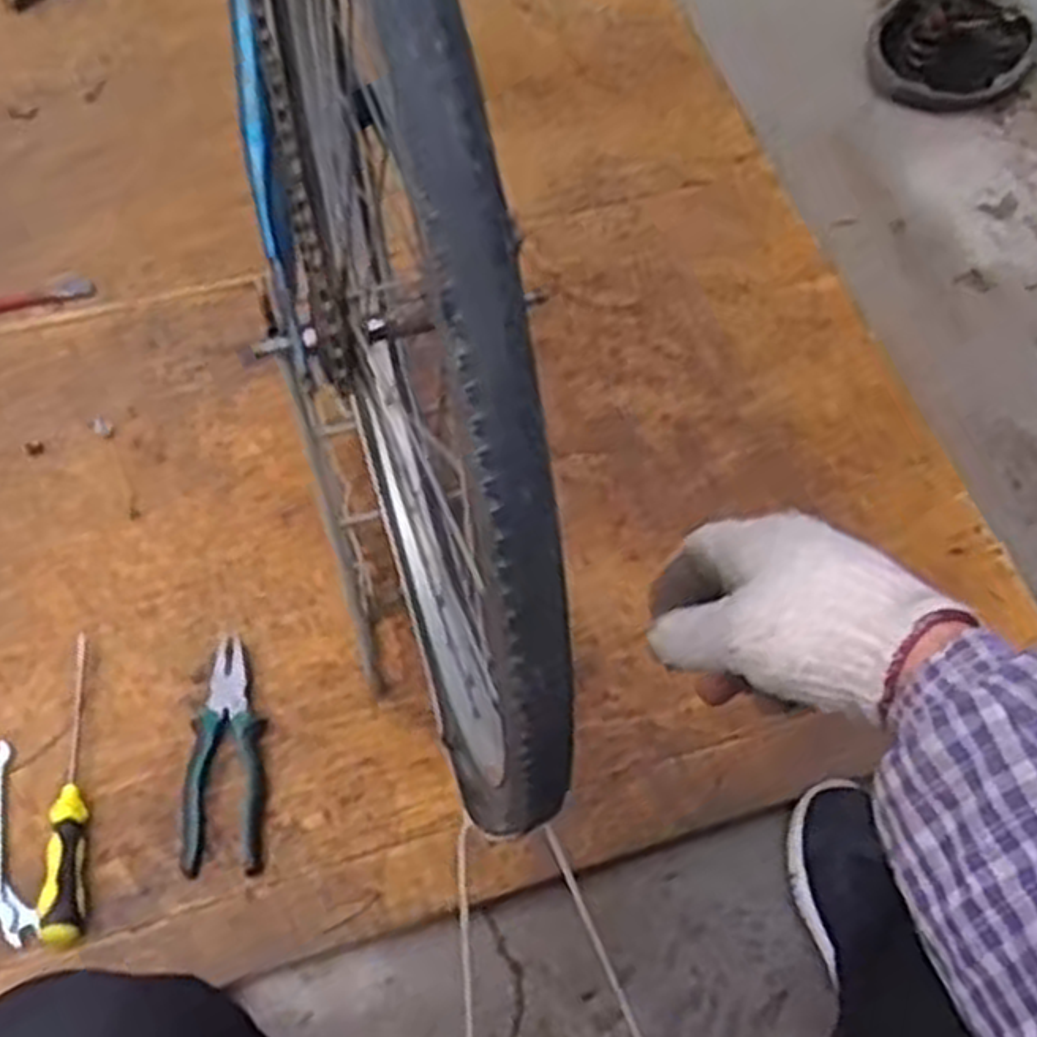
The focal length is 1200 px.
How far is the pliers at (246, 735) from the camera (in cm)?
94.3
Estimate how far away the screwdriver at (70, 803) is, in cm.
92.3
